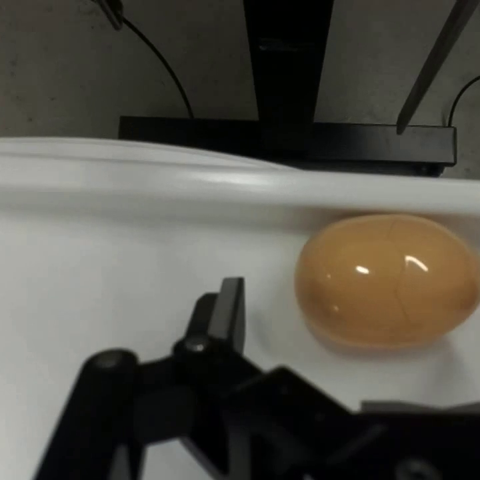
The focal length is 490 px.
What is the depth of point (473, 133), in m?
1.019
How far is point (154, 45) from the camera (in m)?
1.047
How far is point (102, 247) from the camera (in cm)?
20.7
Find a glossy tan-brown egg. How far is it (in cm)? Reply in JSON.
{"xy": [388, 281], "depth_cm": 16.8}
